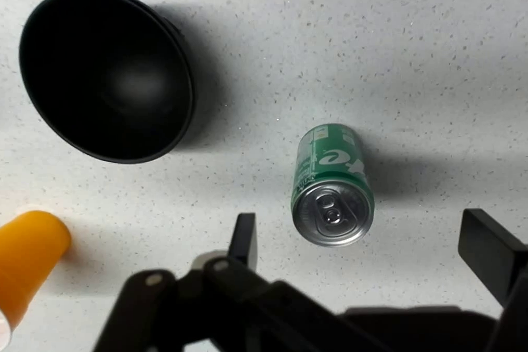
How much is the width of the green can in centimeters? 5.0
